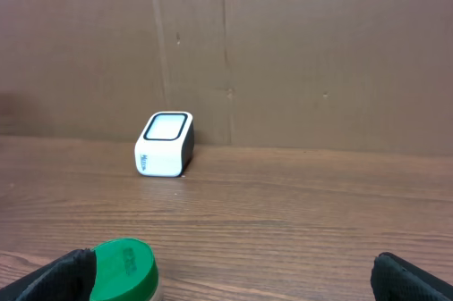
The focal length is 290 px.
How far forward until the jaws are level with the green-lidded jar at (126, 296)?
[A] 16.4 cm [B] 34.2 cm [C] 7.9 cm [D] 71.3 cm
C

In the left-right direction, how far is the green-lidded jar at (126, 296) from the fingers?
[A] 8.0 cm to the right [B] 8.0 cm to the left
B

